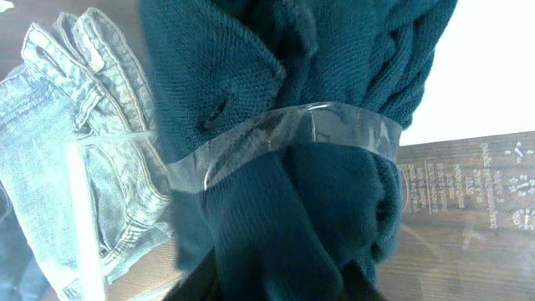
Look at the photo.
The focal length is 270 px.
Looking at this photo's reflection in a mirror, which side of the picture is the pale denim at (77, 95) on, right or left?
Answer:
right
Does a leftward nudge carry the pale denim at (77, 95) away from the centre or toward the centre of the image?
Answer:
away from the centre
